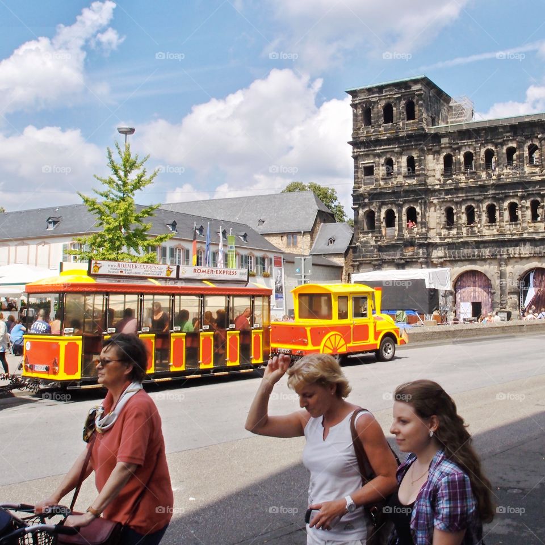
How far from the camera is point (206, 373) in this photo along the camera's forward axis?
1539 centimetres

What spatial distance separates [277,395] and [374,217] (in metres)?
41.0

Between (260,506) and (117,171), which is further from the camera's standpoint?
(117,171)

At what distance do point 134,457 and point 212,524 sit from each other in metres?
2.70

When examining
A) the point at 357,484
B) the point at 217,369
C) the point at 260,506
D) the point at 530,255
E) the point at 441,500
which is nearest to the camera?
the point at 441,500

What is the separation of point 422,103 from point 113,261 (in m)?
42.9

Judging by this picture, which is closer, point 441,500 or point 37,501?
point 441,500

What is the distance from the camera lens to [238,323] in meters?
16.3

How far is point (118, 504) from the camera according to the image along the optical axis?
3109 mm

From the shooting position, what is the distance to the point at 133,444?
10.2ft

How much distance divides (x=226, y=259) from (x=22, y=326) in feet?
133

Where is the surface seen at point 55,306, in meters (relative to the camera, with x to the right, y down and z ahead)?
(-4.71, 0.73, 13.11)

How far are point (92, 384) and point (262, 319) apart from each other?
5278 mm

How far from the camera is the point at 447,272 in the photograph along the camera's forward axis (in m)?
44.5

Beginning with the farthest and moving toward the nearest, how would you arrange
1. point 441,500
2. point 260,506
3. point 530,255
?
1. point 530,255
2. point 260,506
3. point 441,500

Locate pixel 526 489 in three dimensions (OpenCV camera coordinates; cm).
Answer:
(272, 233, 646)

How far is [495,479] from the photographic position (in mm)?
6809

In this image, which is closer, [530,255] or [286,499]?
[286,499]

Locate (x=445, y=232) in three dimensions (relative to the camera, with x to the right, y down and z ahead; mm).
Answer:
(14625, -3386, 51031)

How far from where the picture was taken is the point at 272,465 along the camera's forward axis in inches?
291

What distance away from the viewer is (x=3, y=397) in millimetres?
13109

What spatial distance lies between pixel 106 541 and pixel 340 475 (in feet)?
3.97

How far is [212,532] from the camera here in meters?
5.25
